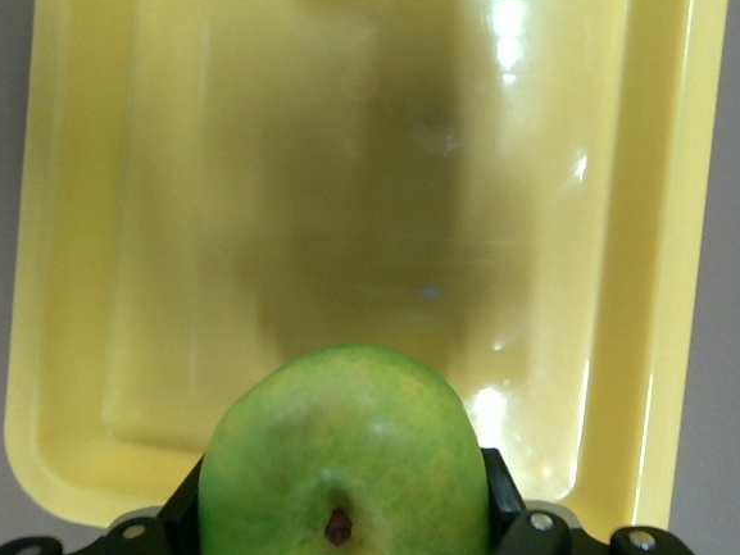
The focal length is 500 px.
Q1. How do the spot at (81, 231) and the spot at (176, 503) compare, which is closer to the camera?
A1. spot at (176, 503)

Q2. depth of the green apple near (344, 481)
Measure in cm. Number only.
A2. 11.0

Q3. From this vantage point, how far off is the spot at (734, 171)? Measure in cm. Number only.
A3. 19.6

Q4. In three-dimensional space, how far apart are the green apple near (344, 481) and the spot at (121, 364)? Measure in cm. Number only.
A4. 16.1

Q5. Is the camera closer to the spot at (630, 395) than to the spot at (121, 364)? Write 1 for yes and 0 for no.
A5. 1

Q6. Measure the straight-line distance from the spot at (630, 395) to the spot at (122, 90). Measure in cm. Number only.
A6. 24.9

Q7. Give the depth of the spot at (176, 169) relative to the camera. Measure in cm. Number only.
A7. 22.5

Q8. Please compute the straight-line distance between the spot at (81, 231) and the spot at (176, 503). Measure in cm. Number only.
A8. 14.0

